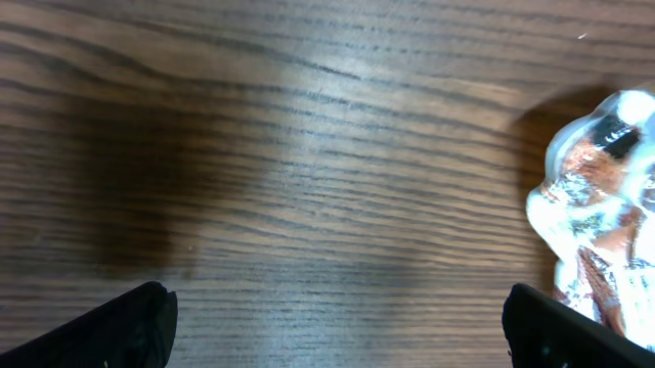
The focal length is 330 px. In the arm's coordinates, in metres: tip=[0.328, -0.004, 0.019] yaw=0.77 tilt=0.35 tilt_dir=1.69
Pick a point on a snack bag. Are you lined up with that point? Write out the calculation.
Snack bag: pixel (592, 200)
Going straight down, the gripper lands at: (308, 262)
Error right in the picture ≈ 0.105 m
Error up in the picture ≈ 0.024 m
Picture right, in the arm's axes = (cos(yaw), sin(yaw)) = (cos(0.77), sin(0.77)) = (0.718, 0.696)
Picture up, in the arm's axes = (-sin(yaw), cos(yaw)) = (-0.696, 0.718)
Move = error right × picture right + error up × picture up = 0.105 × (0.718, 0.696) + 0.024 × (-0.696, 0.718) = (0.059, 0.090) m
Goal = tip + move = (0.328, -0.004) + (0.059, 0.090) = (0.387, 0.086) m
Distance to move = √(0.059² + 0.090²) = 0.108 m
Lined up (within 0.02 m)? 0.108 ≥ 0.02, so no
